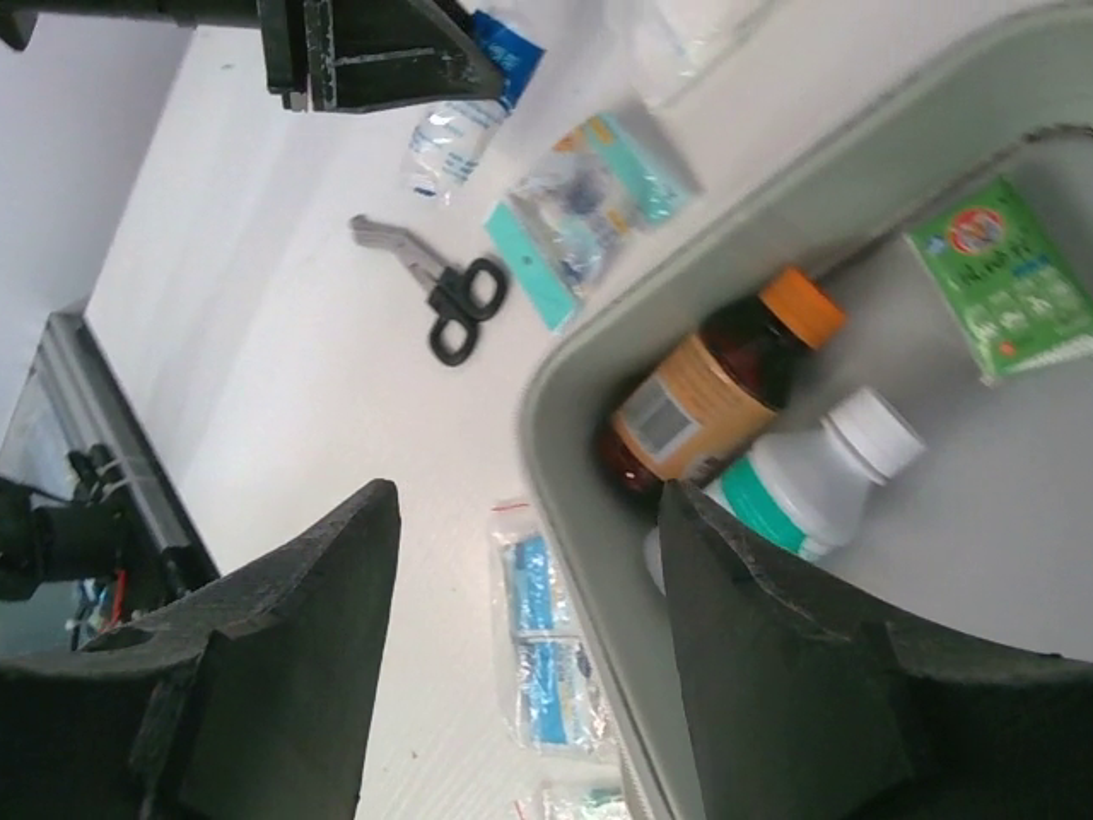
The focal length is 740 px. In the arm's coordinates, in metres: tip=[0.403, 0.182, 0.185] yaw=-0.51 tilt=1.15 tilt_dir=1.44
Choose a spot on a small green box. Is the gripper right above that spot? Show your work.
Small green box: pixel (1030, 320)
Spot straight below the gripper: (763, 496)
Offset right in the picture: about 0.078 m
Offset up in the picture: about 0.054 m
Picture right, in the arm's axes = (cos(yaw), sin(yaw)) = (cos(-0.51), sin(-0.51)) = (0.873, -0.488)
Picture up, in the arm's axes = (-sin(yaw), cos(yaw)) = (0.488, 0.873)
Move = offset right * picture right + offset up * picture up = 0.078 * (0.873, -0.488) + 0.054 * (0.488, 0.873) = (0.094, 0.009) m
New position = tip + move = (0.403, 0.182) + (0.094, 0.009) = (0.497, 0.191) m
Length of the move = sqrt(0.094^2 + 0.009^2) = 0.094 m
Lined up (within 0.02 m)? 0.094 >= 0.02, so no
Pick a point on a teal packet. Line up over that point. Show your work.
Teal packet: pixel (603, 188)
Spot straight below the gripper: (763, 496)
Offset right in the picture: about -0.084 m
Offset up in the picture: about 0.142 m
Picture right, in the arm's axes = (cos(yaw), sin(yaw)) = (cos(-0.51), sin(-0.51)) = (0.873, -0.488)
Picture up, in the arm's axes = (-sin(yaw), cos(yaw)) = (0.488, 0.873)
Move = offset right * picture right + offset up * picture up = -0.084 * (0.873, -0.488) + 0.142 * (0.488, 0.873) = (-0.004, 0.165) m
New position = tip + move = (0.403, 0.182) + (-0.004, 0.165) = (0.399, 0.347) m
Length of the move = sqrt((-0.004)^2 + 0.165^2) = 0.165 m
Lined up already (within 0.02 m)? 0.165 >= 0.02, so no
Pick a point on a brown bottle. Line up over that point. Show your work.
Brown bottle: pixel (714, 392)
Spot straight below the gripper: (763, 496)
Offset right in the picture: about -0.017 m
Offset up in the picture: about 0.037 m
Picture right, in the arm's axes = (cos(yaw), sin(yaw)) = (cos(-0.51), sin(-0.51)) = (0.873, -0.488)
Picture up, in the arm's axes = (-sin(yaw), cos(yaw)) = (0.488, 0.873)
Move = offset right * picture right + offset up * picture up = -0.017 * (0.873, -0.488) + 0.037 * (0.488, 0.873) = (0.003, 0.041) m
New position = tip + move = (0.403, 0.182) + (0.003, 0.041) = (0.406, 0.223) m
Length of the move = sqrt(0.003^2 + 0.041^2) = 0.041 m
Lined up already (within 0.02 m)? 0.041 >= 0.02, so no
